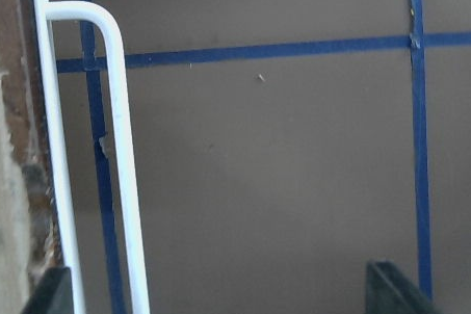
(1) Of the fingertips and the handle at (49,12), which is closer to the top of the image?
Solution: the handle at (49,12)
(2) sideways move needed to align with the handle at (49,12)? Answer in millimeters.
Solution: 65 millimeters to the left
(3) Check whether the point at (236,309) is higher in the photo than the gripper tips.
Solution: no
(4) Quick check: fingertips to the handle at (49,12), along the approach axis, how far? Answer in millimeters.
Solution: about 44 millimeters
